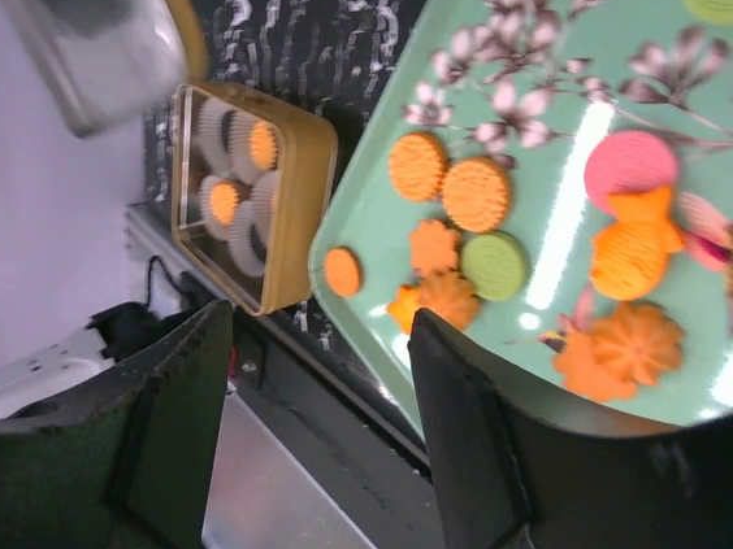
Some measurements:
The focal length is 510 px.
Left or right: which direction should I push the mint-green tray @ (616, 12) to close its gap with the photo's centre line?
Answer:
left
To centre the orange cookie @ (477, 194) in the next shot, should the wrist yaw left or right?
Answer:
right
